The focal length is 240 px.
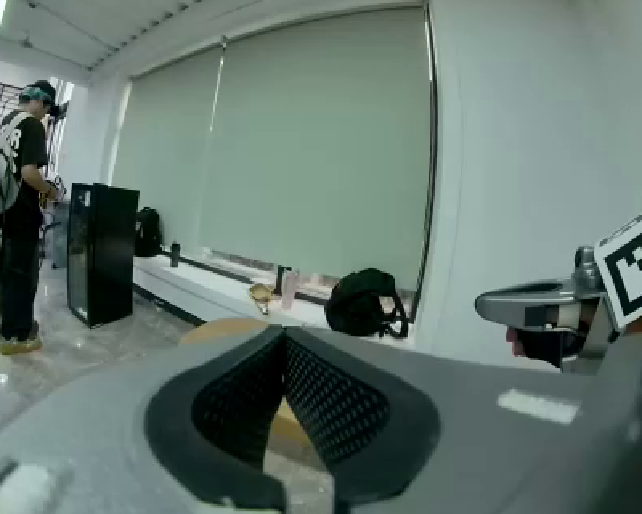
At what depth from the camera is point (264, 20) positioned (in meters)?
1.360

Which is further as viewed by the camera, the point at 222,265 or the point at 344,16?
the point at 222,265

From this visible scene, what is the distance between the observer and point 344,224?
1.551 meters

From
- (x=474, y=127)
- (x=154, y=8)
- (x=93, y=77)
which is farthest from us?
(x=93, y=77)

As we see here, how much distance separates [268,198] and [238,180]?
31.7 centimetres

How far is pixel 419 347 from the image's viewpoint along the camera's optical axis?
4.295ft

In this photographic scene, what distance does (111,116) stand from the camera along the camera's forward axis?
2031 millimetres

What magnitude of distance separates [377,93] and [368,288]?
3.948 feet

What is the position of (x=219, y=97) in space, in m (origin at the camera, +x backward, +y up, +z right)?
(-1.687, 1.381, -0.862)

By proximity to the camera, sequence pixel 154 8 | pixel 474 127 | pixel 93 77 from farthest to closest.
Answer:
1. pixel 93 77
2. pixel 154 8
3. pixel 474 127

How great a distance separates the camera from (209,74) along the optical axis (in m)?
1.686

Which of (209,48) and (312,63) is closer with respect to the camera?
(312,63)

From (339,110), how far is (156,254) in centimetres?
215.7

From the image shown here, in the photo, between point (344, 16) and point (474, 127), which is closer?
point (474, 127)

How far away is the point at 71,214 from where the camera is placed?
121.1cm

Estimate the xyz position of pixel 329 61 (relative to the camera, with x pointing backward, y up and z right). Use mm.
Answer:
(-1389, 1365, 113)

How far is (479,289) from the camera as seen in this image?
1191 millimetres

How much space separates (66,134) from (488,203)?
5.738m

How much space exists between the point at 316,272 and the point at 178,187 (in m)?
1.514

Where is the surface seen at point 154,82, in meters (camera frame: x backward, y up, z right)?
(-1.922, 1.979, -1.890)

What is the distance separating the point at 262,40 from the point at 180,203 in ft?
5.417

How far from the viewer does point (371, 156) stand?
1.433 metres

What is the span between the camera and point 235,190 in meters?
1.753
